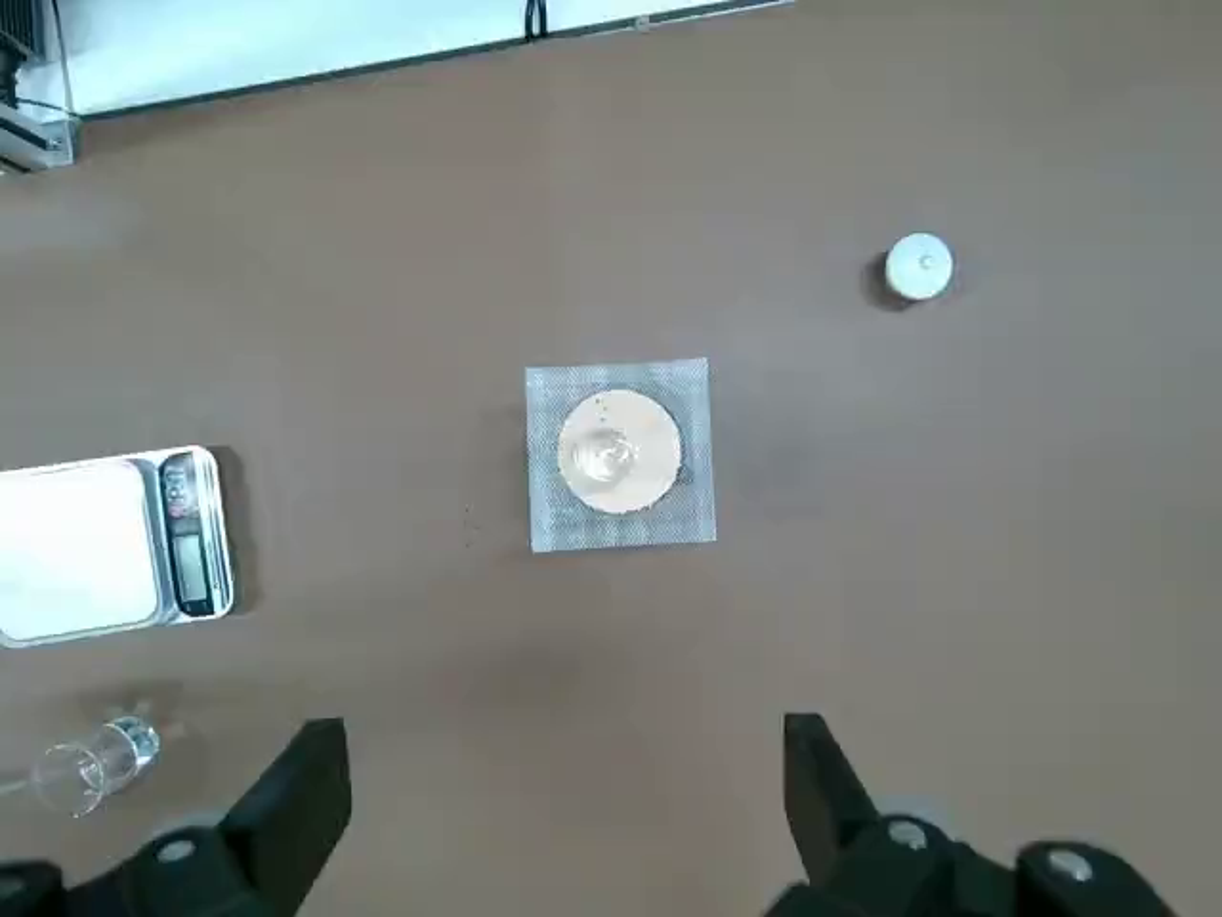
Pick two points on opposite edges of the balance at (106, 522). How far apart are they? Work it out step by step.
True size ≈ 14.5 cm
Edge pixels: (98, 460), (121, 632)
Size in the image = √((121 − 98)² + (632 − 460)²) = 174 px
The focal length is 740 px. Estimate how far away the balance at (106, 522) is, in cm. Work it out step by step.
Depth = focal length × true size / size in the image = 740 × 14.5 / 174 = 61.7 cm
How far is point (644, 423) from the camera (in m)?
0.50
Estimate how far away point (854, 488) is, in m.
0.62
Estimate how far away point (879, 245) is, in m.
0.62
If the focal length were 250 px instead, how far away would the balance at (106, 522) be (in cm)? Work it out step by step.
Depth = focal length × true size / size in the image = 250 × 14.5 / 174 = 20.8 cm
